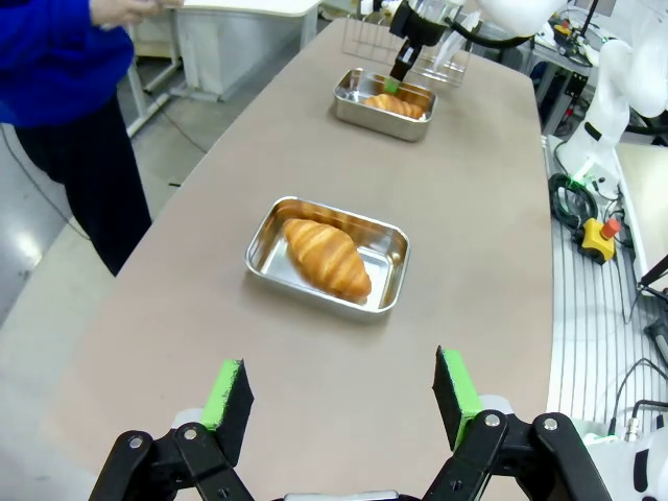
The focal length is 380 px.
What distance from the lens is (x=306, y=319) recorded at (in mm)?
457

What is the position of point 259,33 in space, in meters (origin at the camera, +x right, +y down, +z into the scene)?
(-0.492, -1.459, 2.162)

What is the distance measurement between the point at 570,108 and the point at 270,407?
210.1 centimetres

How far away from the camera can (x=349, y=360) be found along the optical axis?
434 mm

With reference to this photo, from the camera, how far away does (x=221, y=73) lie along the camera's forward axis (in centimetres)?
200.8

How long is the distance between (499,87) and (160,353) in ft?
3.093

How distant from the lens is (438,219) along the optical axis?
0.570 meters

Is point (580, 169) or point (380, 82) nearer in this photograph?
point (380, 82)

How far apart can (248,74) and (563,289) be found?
2.293 m

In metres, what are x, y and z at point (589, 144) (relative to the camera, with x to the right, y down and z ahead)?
(0.666, -0.291, 0.803)

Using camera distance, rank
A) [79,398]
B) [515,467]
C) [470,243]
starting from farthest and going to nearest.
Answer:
1. [470,243]
2. [79,398]
3. [515,467]

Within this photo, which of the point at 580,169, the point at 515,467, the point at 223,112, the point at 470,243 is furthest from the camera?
the point at 223,112

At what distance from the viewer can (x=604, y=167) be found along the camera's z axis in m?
0.805

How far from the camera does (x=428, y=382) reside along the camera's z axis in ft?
1.398

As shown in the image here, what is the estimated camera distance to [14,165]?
174.5cm

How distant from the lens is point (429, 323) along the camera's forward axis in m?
0.471

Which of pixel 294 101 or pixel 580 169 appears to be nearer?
pixel 294 101

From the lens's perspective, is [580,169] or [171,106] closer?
[580,169]

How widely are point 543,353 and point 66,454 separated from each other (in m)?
0.628

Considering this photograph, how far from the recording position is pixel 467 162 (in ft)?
2.146

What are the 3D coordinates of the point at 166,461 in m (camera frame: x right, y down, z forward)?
(-0.046, 0.057, 0.086)

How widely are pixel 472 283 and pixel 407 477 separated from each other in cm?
27.8

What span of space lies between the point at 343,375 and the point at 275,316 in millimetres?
110
